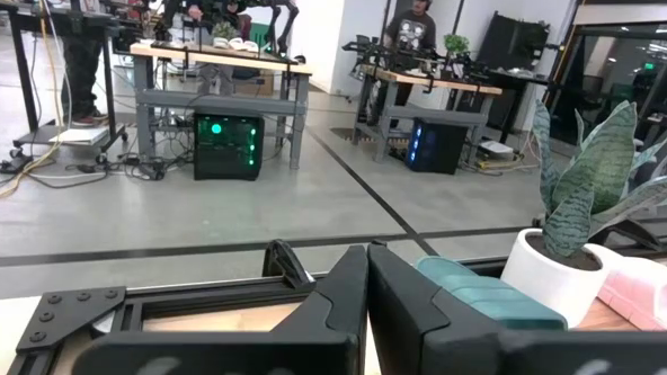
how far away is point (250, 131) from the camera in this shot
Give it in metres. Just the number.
2.6
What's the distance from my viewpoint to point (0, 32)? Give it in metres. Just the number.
4.7
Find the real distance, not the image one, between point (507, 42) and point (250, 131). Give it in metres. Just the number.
3.0
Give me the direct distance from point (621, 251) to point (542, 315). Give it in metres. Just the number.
0.4
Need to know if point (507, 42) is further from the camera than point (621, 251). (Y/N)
Y
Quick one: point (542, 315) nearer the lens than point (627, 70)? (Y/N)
Y
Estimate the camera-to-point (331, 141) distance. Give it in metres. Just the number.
3.9
